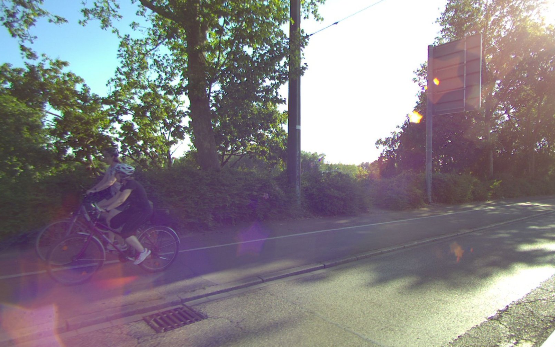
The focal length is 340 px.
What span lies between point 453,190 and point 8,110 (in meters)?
18.4

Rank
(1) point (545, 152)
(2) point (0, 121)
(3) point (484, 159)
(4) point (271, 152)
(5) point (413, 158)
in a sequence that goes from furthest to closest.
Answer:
(1) point (545, 152) → (3) point (484, 159) → (5) point (413, 158) → (4) point (271, 152) → (2) point (0, 121)

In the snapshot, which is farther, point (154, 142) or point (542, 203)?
point (542, 203)

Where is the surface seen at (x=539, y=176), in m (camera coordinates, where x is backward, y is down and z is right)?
(-32.10, 0.31, 25.14)

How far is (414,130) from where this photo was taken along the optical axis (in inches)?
1039

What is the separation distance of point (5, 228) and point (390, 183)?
1428cm

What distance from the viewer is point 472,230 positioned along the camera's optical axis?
951 cm

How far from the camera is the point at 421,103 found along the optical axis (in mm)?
27318

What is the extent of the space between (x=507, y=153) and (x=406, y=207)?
20932 mm

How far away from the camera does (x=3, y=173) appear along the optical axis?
8.08 meters

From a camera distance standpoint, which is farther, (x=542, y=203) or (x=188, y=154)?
(x=542, y=203)

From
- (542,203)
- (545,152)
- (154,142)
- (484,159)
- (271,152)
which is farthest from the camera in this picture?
(545,152)

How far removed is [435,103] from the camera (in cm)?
1744

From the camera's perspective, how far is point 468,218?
11.8m

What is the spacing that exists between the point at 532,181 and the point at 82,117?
3306 centimetres

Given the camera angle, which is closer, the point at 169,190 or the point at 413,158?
the point at 169,190

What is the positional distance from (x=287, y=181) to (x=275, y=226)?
250 cm

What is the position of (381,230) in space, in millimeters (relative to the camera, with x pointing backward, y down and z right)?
(-8741, 1415, 2668)

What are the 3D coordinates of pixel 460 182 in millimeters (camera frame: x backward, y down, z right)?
(-18390, 478, 9958)

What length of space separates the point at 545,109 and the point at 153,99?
39.7m

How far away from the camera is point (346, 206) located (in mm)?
12396

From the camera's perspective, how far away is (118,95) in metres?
17.0

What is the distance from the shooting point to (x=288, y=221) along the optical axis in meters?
10.1
